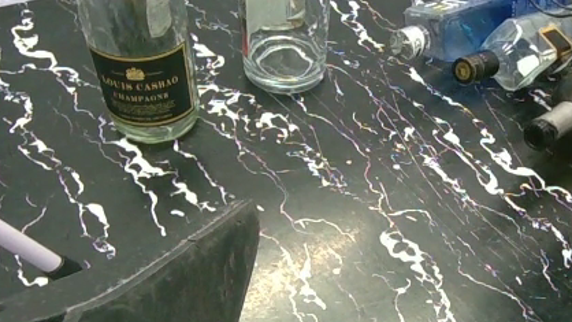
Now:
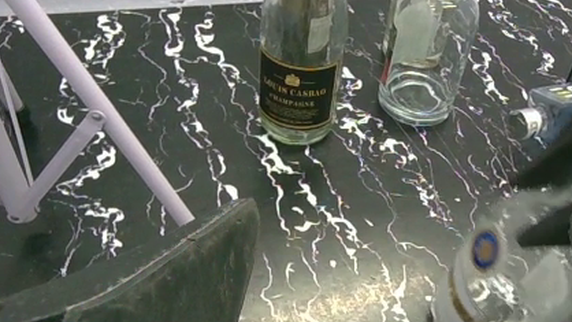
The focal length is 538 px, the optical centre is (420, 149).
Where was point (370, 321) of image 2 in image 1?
[279, 311]
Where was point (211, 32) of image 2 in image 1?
[33, 33]
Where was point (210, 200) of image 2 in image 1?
[72, 226]
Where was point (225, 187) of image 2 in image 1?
[87, 207]
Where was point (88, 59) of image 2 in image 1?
out of view
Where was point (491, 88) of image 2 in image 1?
[364, 37]
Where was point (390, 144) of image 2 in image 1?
[267, 119]
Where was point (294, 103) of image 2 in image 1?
[145, 98]
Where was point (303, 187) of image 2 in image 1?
[178, 186]
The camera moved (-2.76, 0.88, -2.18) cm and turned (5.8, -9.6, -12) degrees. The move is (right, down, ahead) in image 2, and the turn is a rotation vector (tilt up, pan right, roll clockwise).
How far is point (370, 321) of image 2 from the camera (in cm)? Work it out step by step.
In image 1: (279, 311)
Lens distortion: small
Corrected for the turn = (279, 311) rotated by (-5.8, 9.6, 12) degrees = (333, 341)
Shift in x = 333 - 370 = -37 px
Pixels from centre = 333 - 420 = -87 px
Depth = (focal length · move right - pixels from centre · move ahead) / shift = (538 · (-2.76) - (-87) · (-2.18)) / (-37) = (-1484.88 - 189.66) / (-37) = -1674.54 / (-37) = 45.3 cm
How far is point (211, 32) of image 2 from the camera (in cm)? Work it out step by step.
In image 1: (33, 33)
Lens distortion: too large to triangulate
Depth by eye ≈ 68.8 cm
